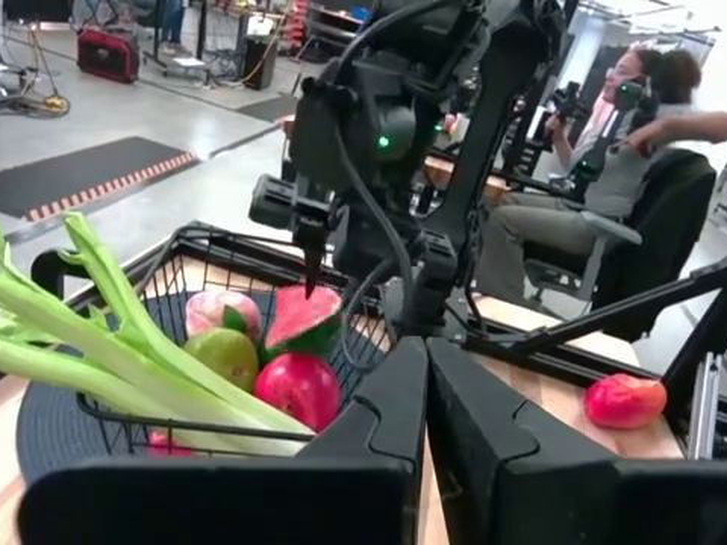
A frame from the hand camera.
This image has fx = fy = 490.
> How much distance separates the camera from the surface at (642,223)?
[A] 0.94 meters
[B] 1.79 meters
[B]
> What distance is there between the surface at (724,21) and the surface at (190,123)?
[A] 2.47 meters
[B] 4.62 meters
[B]
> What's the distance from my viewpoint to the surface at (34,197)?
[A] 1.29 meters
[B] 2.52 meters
[B]
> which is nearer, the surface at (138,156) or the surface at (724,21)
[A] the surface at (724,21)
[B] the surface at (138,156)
[B]
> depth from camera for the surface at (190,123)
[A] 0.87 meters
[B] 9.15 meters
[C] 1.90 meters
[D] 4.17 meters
[D]
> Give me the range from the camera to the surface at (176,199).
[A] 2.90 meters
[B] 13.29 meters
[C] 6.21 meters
[A]
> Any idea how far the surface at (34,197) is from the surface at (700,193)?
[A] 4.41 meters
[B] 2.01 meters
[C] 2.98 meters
[C]
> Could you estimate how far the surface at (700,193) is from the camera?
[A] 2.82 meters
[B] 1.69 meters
[B]
